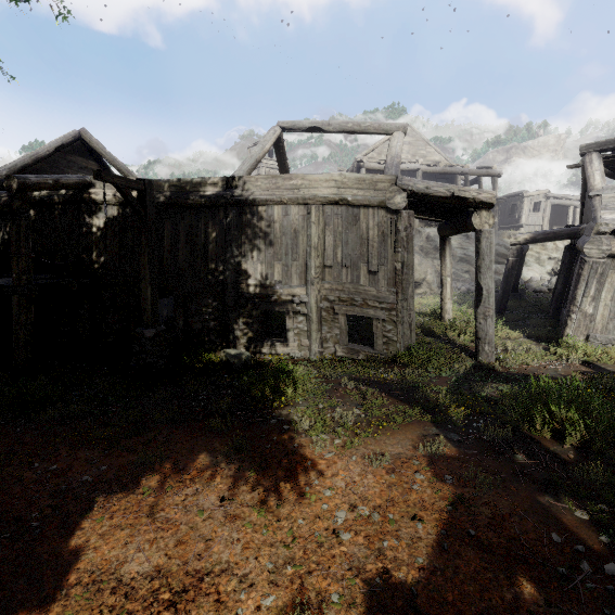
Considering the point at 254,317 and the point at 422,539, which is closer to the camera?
the point at 422,539

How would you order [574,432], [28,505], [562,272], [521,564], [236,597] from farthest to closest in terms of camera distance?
[562,272], [574,432], [28,505], [521,564], [236,597]

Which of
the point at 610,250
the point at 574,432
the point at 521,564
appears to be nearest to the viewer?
the point at 521,564

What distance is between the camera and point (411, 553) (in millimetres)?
3374

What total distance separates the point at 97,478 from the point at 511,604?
4859 mm

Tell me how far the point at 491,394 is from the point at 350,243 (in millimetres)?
4925

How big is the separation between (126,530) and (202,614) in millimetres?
1436

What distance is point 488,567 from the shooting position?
319cm

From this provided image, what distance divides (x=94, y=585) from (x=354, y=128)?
14.3 m

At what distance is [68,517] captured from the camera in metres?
3.89

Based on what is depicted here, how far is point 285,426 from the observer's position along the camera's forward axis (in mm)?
5920

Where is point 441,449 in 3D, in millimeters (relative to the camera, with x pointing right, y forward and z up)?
(1989, 5153, -2103)

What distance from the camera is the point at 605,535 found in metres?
3.54

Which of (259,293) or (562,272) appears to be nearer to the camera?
(259,293)

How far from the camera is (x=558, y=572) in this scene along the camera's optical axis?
10.3 feet

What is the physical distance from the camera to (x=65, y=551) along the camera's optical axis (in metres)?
3.47

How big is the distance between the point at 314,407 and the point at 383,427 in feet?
4.71

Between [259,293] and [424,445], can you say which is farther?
[259,293]

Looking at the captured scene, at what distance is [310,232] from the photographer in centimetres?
948

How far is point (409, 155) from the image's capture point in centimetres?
3020

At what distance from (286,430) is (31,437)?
14.3 ft

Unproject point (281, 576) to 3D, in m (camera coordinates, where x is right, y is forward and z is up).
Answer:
(-0.24, 3.12, -2.44)

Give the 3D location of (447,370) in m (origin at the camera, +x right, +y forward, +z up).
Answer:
(3.36, 8.40, -1.51)
